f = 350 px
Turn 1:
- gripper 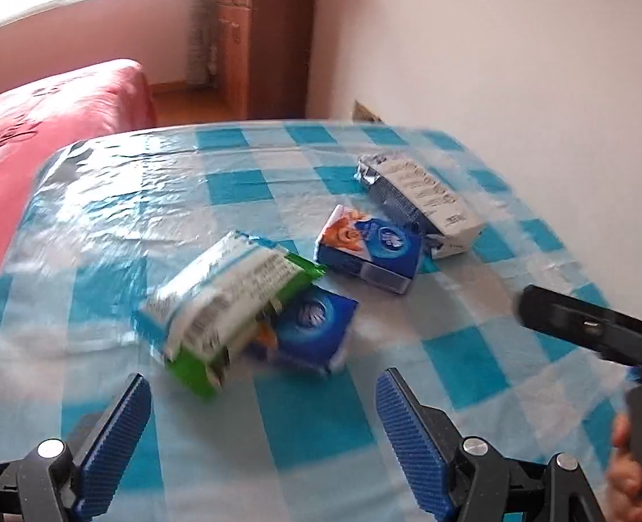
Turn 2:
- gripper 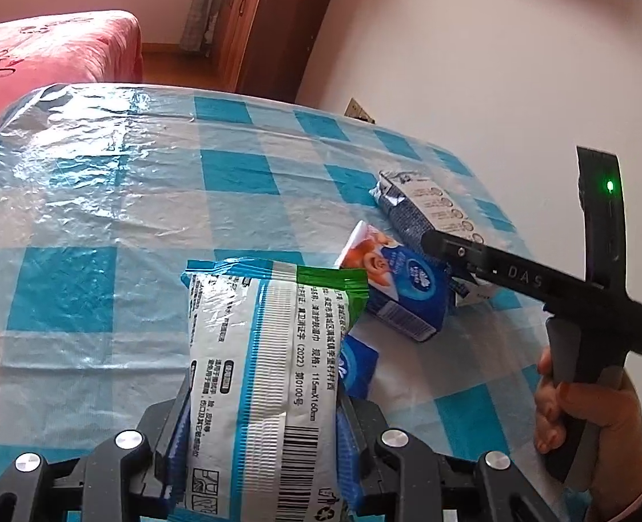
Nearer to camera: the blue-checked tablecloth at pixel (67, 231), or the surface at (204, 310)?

the surface at (204, 310)

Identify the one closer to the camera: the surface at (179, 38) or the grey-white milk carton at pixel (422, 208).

the grey-white milk carton at pixel (422, 208)

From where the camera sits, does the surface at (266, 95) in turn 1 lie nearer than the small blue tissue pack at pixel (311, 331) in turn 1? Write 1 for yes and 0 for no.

0

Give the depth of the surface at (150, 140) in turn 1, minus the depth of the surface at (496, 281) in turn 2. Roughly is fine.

19 cm

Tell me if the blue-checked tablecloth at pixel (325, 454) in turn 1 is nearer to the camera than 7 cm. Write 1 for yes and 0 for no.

0

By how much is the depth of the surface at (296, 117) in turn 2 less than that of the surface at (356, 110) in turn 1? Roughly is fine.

88 cm

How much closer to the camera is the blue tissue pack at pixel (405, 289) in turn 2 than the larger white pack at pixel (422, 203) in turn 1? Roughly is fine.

9 cm

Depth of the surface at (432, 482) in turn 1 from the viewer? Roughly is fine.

7 cm

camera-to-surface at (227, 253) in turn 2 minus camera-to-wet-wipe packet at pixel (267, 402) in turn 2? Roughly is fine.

11 cm

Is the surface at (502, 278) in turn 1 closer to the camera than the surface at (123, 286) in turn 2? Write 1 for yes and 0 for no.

0

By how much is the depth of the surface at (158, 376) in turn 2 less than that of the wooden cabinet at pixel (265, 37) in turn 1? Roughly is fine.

120 cm

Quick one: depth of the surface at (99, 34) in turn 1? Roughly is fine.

170 cm

